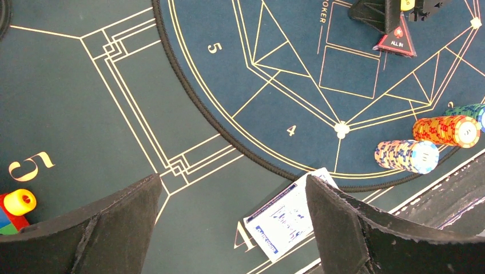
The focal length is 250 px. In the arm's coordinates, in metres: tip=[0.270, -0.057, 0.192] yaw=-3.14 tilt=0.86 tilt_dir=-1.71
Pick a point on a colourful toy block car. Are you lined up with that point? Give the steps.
Colourful toy block car: pixel (17, 202)
Where the gripper would land if lowered vertically: (216, 157)
Gap right in the picture ≈ -0.215 m
Gap up in the picture ≈ -0.046 m
Picture right, in the arm's axes = (cos(yaw), sin(yaw)) = (cos(-3.14), sin(-3.14)) = (-1.000, -0.002)
Picture up, in the arm's axes = (-sin(yaw), cos(yaw)) = (0.002, -1.000)
Move = gap right × picture right + gap up × picture up = -0.215 × (-1.000, -0.002) + (-0.046) × (0.002, -1.000) = (0.215, 0.046) m
New position = tip + move = (0.270, -0.057) + (0.215, 0.046) = (0.485, -0.011) m
Distance to move = √(0.215² + 0.046²) = 0.220 m
Lined up (within 0.02 m)? 0.220 ≥ 0.02, so no
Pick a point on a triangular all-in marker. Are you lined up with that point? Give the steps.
Triangular all-in marker: pixel (394, 43)
Where the gripper would land if lowered vertically: (216, 157)
Gap right in the picture ≈ 0.259 m
Gap up in the picture ≈ 0.169 m
Picture right, in the arm's axes = (cos(yaw), sin(yaw)) = (cos(-3.14), sin(-3.14)) = (-1.000, -0.002)
Picture up, in the arm's axes = (-sin(yaw), cos(yaw)) = (0.002, -1.000)
Move = gap right × picture right + gap up × picture up = 0.259 × (-1.000, -0.002) + 0.169 × (0.002, -1.000) = (-0.259, -0.170) m
New position = tip + move = (0.270, -0.057) + (-0.259, -0.170) = (0.011, -0.227) m
Distance to move = √((-0.259)² + (-0.170)²) = 0.310 m
Lined up (within 0.02 m)? 0.310 ≥ 0.02, so no
